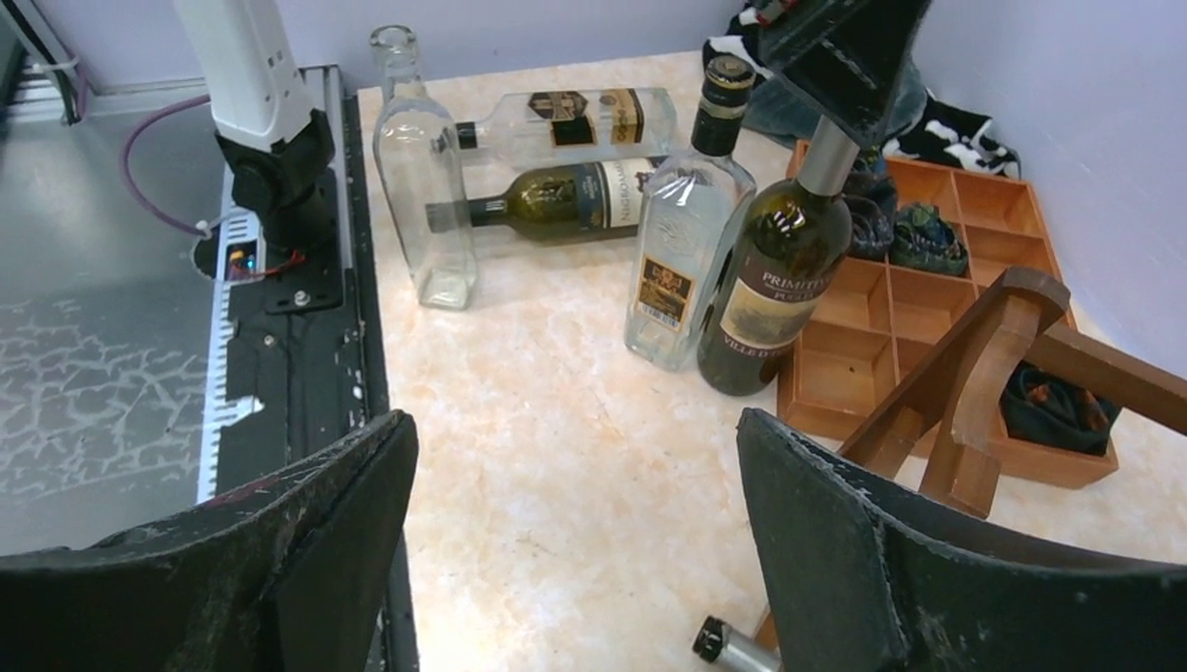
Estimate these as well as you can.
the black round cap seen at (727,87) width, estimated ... 0.028 m.
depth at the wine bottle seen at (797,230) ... 0.388 m.
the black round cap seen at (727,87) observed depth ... 0.350 m.
